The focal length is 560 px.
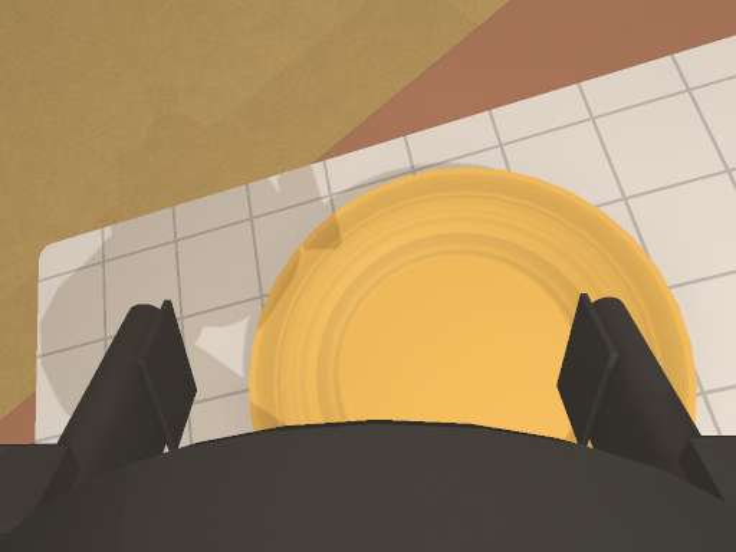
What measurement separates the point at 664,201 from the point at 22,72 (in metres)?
1.784

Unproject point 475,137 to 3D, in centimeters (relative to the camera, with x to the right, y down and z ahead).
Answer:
(6.3, -8.1, 32.5)

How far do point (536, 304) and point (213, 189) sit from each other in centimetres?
112.1

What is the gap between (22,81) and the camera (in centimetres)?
155.4

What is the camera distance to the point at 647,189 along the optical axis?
29.2 centimetres

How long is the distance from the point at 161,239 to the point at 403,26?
1127 mm

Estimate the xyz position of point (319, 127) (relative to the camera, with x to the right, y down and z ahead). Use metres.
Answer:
(-0.110, -0.341, 1.274)

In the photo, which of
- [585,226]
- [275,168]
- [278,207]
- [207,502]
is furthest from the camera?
[275,168]

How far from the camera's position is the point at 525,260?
289 millimetres

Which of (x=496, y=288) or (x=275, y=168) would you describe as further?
(x=275, y=168)

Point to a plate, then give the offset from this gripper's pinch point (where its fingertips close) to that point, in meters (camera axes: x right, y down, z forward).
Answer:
(452, 306), offset (0.043, 0.003, 0.188)

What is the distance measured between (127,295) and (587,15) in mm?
329

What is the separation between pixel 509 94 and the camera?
0.330 m

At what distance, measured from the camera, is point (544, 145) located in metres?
0.313

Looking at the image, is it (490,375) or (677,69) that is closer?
(490,375)

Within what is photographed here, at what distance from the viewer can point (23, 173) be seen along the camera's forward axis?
1.445 m

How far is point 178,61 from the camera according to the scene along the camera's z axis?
143.9 centimetres

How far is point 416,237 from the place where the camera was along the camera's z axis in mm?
304
